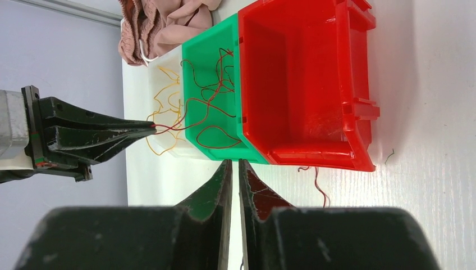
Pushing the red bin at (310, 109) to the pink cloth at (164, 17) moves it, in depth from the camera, farther
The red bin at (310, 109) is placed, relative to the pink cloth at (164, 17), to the right in this shot.
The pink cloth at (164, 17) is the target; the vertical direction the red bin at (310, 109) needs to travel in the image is up.
